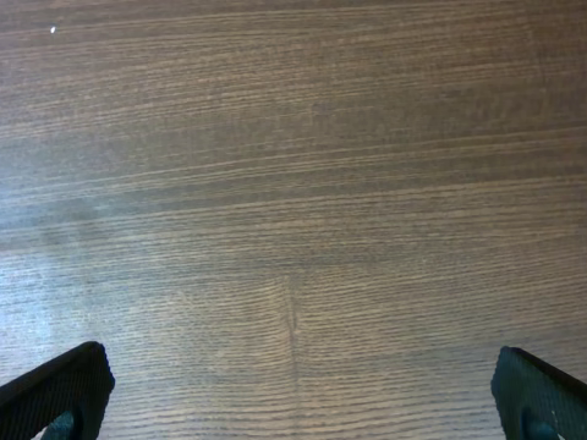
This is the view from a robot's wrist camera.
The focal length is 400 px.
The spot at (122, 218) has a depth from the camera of 23.7 centimetres.
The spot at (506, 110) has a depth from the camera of 23.7 centimetres.
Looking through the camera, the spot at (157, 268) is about 23.1 centimetres away.
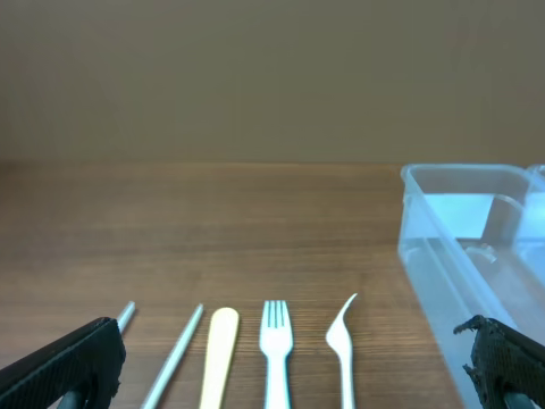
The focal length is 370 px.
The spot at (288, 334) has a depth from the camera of 30.8 centimetres.
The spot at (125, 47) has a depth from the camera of 54.8 centimetres.
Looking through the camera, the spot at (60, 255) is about 41.7 centimetres away.
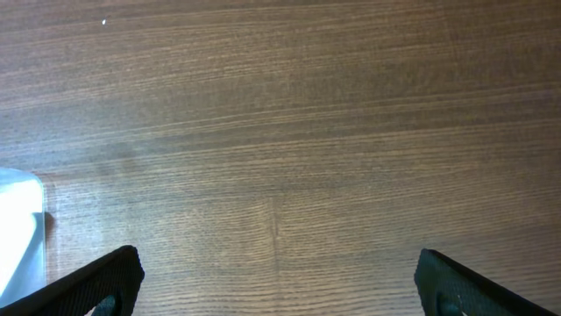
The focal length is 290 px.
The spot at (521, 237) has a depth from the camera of 21.4 centimetres.
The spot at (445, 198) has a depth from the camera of 22.1 centimetres.
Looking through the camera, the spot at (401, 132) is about 23.2 centimetres away.
